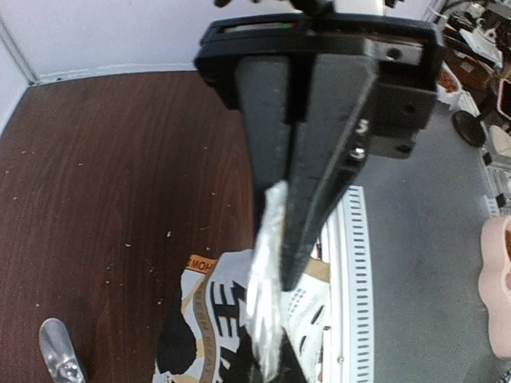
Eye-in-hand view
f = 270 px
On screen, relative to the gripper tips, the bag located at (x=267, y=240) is higher.
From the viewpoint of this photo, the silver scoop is 259mm away.
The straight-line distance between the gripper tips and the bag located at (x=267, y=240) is 41mm.
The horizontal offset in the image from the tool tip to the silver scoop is 289mm left.
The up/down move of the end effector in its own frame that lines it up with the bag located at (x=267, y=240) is 40mm up.
